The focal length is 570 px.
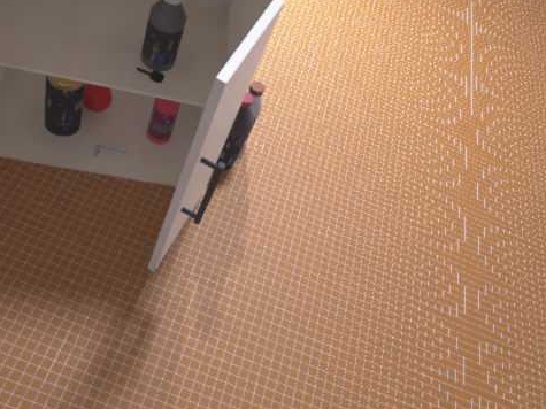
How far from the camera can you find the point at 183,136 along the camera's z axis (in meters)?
1.206

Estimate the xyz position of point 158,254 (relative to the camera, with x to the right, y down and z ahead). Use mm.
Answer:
(-194, 84, 963)

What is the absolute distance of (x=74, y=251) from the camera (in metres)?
0.982

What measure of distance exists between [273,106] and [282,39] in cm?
25.9

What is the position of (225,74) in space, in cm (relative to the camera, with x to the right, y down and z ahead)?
(-5.5, -15.1, 66.0)

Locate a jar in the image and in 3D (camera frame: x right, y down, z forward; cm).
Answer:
[63, 106], at (-38.3, -18.0, 102.6)

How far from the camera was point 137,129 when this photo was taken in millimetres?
1174

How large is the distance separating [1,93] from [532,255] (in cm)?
121.4

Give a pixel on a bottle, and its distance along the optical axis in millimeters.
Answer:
(162, 121), 1115 millimeters

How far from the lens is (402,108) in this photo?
1522 mm

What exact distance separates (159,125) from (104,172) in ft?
0.470

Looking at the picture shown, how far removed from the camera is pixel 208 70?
1000 mm

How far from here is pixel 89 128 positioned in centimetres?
113.3

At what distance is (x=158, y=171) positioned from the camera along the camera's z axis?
1.131m

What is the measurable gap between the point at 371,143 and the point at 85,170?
2.246ft

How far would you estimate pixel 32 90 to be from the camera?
3.733 feet
